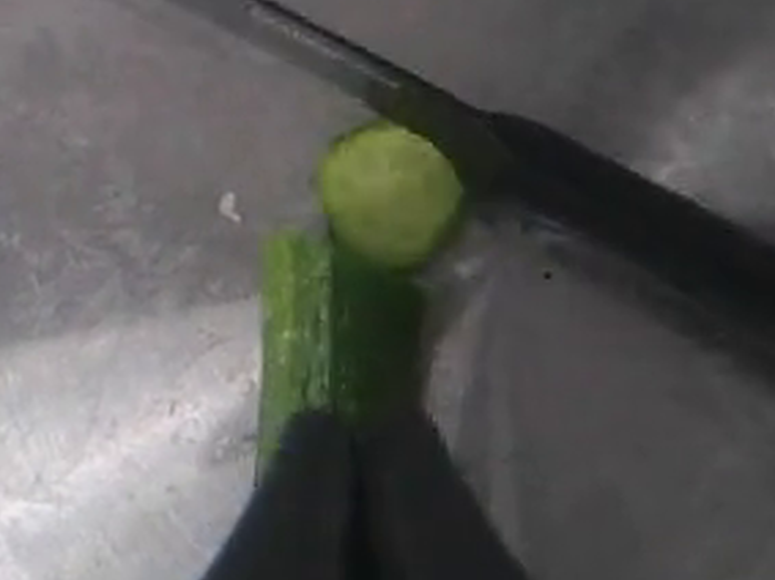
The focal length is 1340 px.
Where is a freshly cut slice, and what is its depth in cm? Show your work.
Pixel: (390, 195)
Endpoints: (336, 142), (439, 244)
Span in the image = sqrt((439 - 336)^2 + (244 - 142)^2) = 145 px
Physical span ≈ 2.3 cm
Distance from the camera = focal length * physical span / span in the image = 1340 * 2.3 / 145 = 21.3 cm
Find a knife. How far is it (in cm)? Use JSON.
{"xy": [565, 173], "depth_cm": 21.8}
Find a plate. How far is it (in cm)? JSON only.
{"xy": [17, 460], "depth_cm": 21.1}
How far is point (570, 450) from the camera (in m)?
0.211
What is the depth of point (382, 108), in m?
0.220
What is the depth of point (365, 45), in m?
0.222
